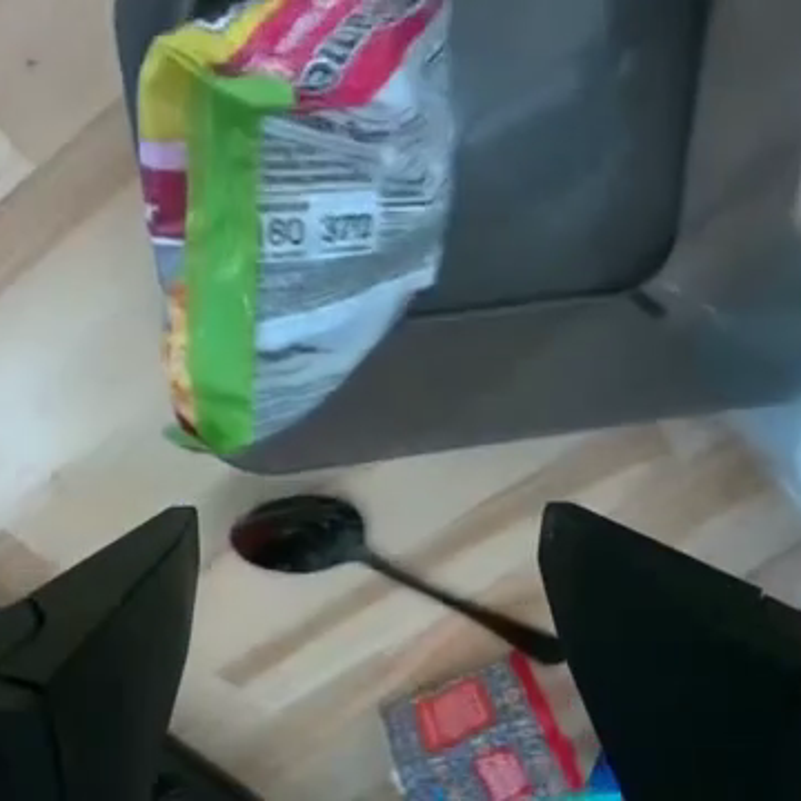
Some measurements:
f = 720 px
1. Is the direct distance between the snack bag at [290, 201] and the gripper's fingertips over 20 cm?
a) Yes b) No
b) No
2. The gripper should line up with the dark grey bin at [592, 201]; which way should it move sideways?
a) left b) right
b) right
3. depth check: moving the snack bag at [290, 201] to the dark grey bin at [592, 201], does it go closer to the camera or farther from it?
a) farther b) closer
a) farther
